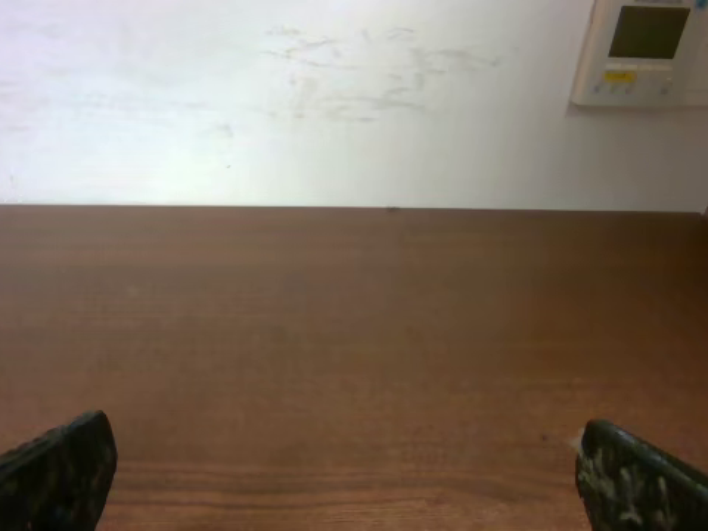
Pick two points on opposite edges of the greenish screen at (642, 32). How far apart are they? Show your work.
Physical size: about 8.0 cm
Edge pixels: (614, 32), (682, 32)
Apparent size = 682 - 614 = 68 px
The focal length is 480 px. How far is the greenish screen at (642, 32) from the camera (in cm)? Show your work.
Distance from the camera = focal length * physical size / apparent size = 480 * 8.0 / 68 = 56.5 cm
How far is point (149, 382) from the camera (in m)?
0.342
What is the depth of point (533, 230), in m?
0.593
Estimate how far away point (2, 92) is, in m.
0.532
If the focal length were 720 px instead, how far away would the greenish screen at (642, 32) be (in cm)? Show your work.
Distance from the camera = focal length * physical size / apparent size = 720 * 8.0 / 68 = 84.7 cm
